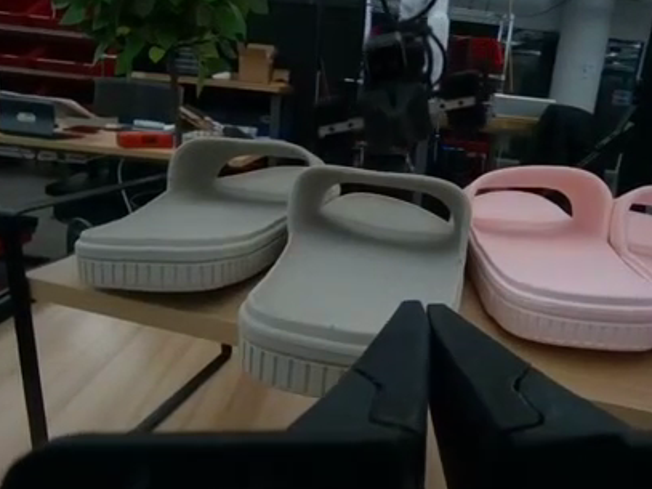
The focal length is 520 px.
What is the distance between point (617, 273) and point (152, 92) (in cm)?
255.7

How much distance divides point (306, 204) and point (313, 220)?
0.010 meters

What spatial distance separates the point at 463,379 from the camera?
2.86 inches

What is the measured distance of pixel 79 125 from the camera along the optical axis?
89.77 inches

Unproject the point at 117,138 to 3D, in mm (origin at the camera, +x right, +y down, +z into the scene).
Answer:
(-830, -426, 2182)

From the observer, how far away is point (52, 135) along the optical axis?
220.2 cm

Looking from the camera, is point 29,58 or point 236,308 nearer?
point 236,308

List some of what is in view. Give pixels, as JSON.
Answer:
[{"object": "slides", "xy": [353, 276]}]

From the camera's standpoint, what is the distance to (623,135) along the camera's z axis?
66.4 cm

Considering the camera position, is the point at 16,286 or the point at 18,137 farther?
the point at 18,137

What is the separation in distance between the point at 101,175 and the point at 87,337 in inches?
93.64

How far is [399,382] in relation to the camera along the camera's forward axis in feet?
0.227

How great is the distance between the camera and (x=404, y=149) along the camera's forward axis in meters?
0.539

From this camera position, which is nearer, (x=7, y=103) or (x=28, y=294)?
(x=28, y=294)

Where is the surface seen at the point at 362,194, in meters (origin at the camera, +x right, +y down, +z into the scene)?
(0.024, -0.031, 0.329)

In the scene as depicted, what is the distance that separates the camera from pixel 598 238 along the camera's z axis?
30.8 centimetres

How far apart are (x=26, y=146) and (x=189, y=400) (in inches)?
81.10

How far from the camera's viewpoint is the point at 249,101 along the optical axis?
4.173 m
